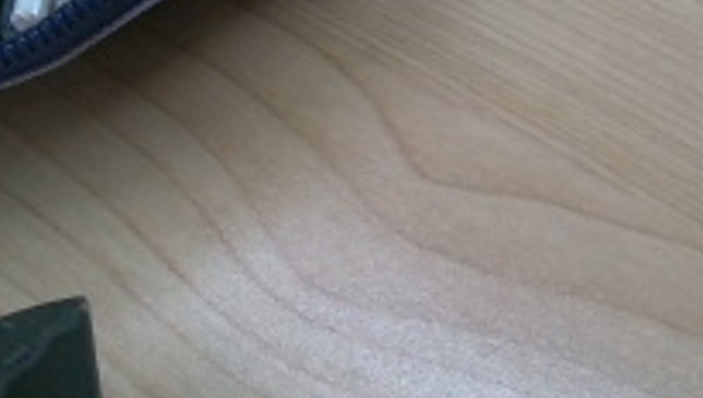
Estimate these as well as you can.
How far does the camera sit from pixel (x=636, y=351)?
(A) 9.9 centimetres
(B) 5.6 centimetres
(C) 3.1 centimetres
(A) 9.9 centimetres
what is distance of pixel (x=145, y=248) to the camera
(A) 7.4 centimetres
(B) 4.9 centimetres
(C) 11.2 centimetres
(C) 11.2 centimetres
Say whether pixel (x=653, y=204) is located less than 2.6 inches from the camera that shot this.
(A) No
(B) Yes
(A) No
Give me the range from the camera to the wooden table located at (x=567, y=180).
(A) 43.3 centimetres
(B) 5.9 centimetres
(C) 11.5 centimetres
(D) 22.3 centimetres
(C) 11.5 centimetres
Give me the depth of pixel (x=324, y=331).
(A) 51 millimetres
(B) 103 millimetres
(B) 103 millimetres
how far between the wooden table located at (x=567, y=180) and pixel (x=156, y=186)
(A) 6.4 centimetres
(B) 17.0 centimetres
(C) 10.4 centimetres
(A) 6.4 centimetres
